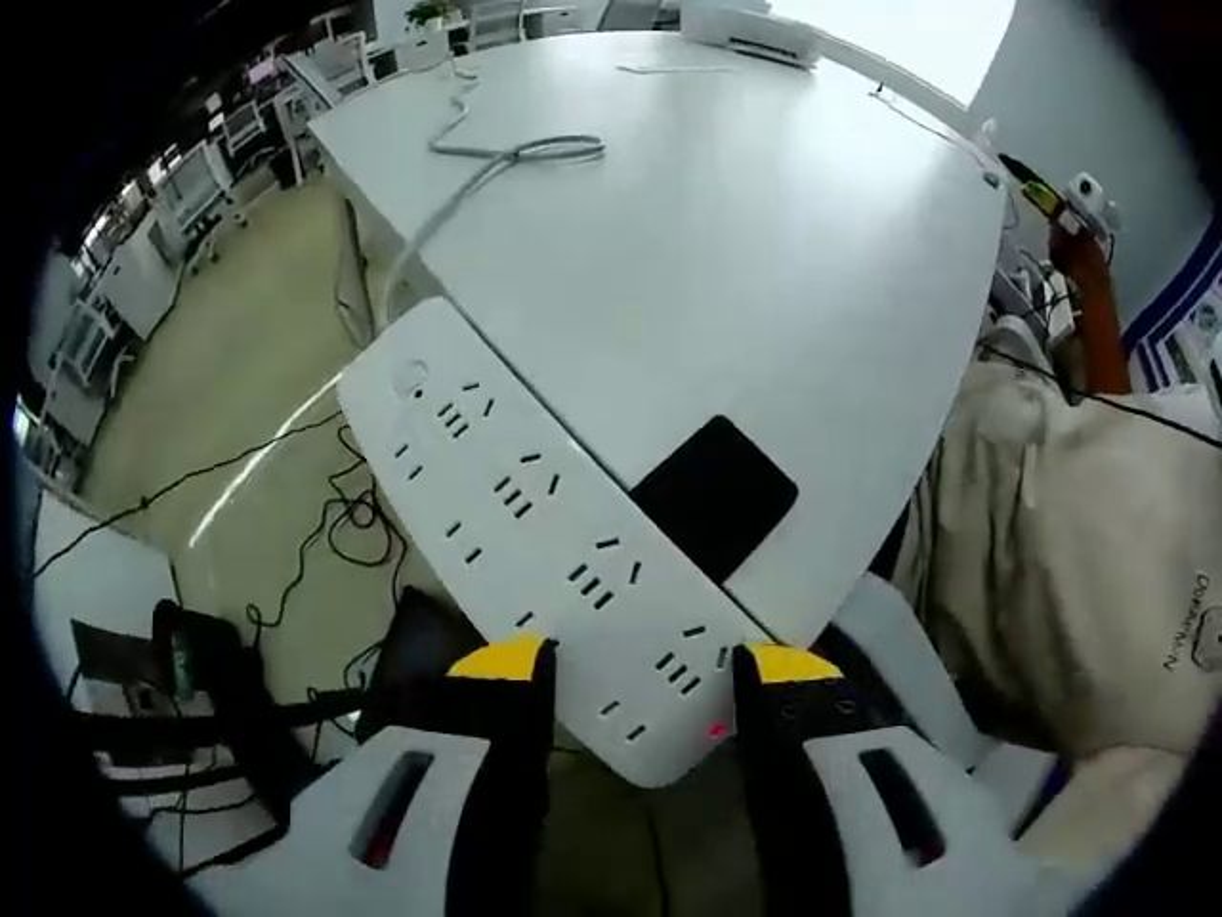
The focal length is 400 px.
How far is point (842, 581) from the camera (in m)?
0.148
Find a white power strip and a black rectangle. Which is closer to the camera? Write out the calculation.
White power strip: pixel (535, 516), depth ≈ 13.6 cm
Black rectangle: pixel (715, 499), depth ≈ 15.6 cm
Depths: 13.6 < 15.6
Answer: white power strip
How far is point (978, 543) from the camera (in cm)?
24.8
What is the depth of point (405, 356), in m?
0.156
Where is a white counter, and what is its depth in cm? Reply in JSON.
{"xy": [726, 249], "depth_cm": 21.6}
